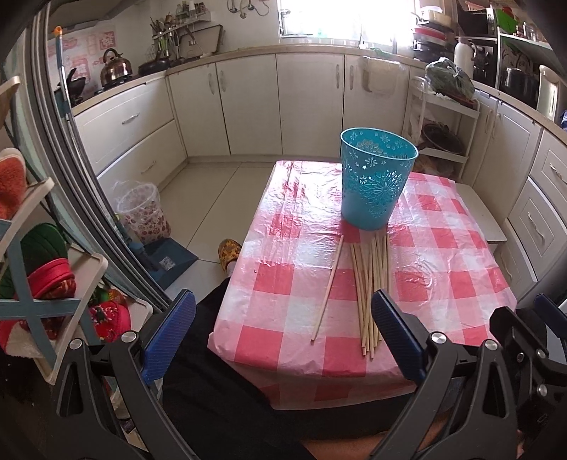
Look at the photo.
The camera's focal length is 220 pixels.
The depth at the spot at pixel 239,47 is 121.8 centimetres.
In terms of distance to the camera, between the spot at pixel 254,397 and the spot at pixel 416,253 the larger belongs to the spot at pixel 416,253.
The spot at pixel 387,220 sits 38.2 centimetres from the camera.
The spot at pixel 342,49 and the spot at pixel 365,208 differ in depth, and the closer of them is the spot at pixel 365,208.
The distance separating the spot at pixel 365,208 and the spot at pixel 342,49 is roughly 101.8 centimetres.
